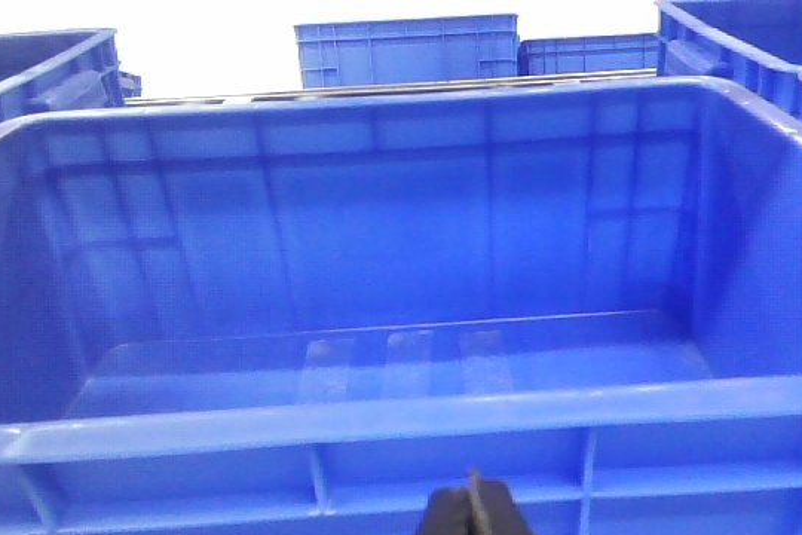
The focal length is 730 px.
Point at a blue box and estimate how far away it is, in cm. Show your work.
Position in the image: (435, 48)
Edges: (300, 56), (516, 45)
Apparent size = sqrt((516 - 300)^2 + (56 - 45)^2) = 216 px
Real size ≈ 30.5 cm
Depth = focal length * real size / apparent size = 730 * 30.5 / 216 = 103.1 cm
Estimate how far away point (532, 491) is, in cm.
17.6
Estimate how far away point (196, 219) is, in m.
0.44
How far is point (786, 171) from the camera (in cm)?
33.5
